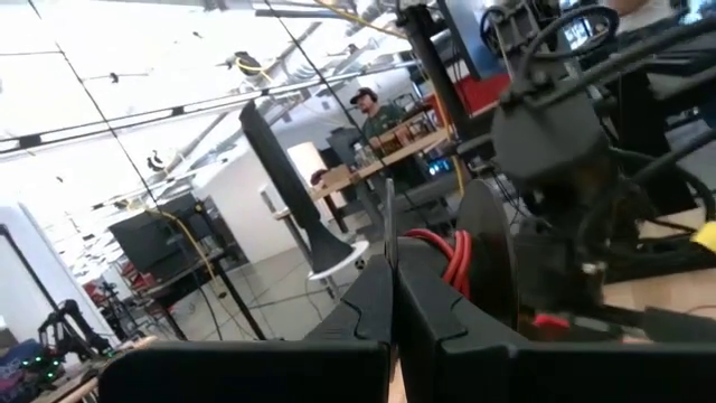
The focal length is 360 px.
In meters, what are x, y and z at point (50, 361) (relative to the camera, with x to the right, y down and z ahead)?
(-1.807, 0.908, 2.091)

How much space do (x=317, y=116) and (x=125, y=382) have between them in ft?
16.995

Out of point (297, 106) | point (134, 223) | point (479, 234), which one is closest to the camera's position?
point (479, 234)

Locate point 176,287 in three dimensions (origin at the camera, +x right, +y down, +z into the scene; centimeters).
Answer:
(-128.0, 56.8, 249.7)

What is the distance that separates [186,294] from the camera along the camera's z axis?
254.9 centimetres

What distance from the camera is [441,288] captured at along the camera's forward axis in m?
0.078

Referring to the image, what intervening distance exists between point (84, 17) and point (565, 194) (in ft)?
12.727

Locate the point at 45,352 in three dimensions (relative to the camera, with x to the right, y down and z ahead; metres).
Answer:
(-1.860, 0.866, 2.115)

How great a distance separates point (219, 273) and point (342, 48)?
3.694 meters

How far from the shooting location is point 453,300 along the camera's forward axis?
7.2 cm

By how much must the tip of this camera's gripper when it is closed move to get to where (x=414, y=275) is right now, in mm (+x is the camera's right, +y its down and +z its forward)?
(2, -3, -25)

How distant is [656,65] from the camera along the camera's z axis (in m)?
0.810

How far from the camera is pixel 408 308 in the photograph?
79 mm

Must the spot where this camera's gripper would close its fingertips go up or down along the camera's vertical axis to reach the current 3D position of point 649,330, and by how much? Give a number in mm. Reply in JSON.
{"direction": "down", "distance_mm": 53}

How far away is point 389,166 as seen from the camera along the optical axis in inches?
107.50

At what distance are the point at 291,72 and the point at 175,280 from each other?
10.797 feet

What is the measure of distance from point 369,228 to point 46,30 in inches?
122.48

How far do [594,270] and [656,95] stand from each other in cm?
73.8

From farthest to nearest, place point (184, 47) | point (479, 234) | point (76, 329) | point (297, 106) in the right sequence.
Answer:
point (297, 106)
point (184, 47)
point (76, 329)
point (479, 234)

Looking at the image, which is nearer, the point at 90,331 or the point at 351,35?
the point at 90,331

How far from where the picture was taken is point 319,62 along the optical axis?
492.9cm

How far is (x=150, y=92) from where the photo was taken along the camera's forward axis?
11.848 feet

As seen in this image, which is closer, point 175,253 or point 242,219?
point 175,253

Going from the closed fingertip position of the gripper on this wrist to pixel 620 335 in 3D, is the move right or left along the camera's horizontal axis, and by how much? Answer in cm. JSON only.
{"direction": "right", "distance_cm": 15.3}

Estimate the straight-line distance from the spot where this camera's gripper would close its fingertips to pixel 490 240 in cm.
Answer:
3.7

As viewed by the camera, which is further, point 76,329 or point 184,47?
point 184,47

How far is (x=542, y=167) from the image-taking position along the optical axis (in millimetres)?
218
